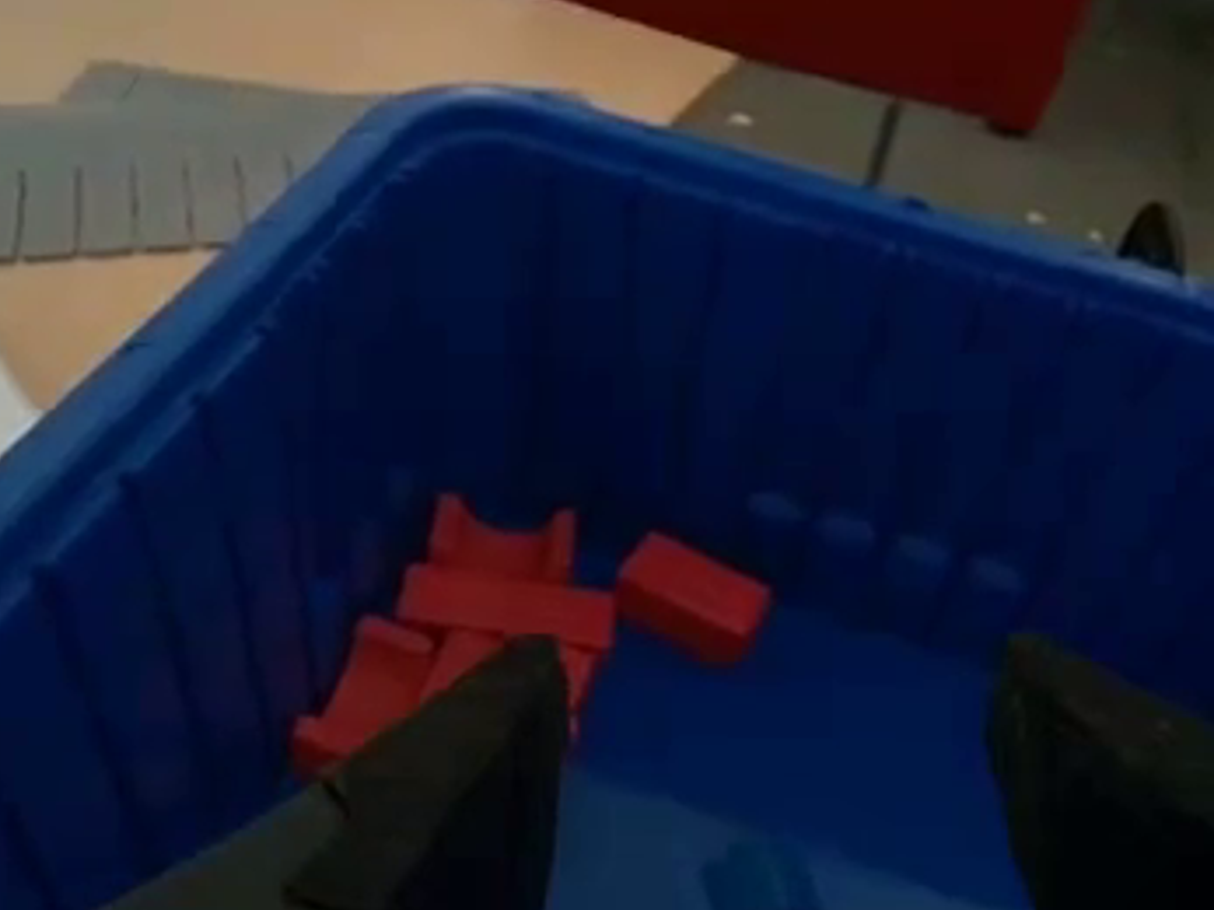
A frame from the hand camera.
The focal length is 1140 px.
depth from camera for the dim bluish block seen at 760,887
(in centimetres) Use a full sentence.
The depth of the dim bluish block seen at 760,887 is 41.7 centimetres.

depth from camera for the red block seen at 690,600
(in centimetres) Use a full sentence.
The depth of the red block seen at 690,600 is 47.0 centimetres.

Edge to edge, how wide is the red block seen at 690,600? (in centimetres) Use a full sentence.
The real width of the red block seen at 690,600 is roughly 3.9 centimetres.

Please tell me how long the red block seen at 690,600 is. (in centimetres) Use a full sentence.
The longest visible dimension of the red block seen at 690,600 is 6.2 centimetres.

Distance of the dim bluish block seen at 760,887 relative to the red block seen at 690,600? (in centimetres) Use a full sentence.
The estimated distance from the dim bluish block seen at 760,887 to the red block seen at 690,600 is 11.7 centimetres.

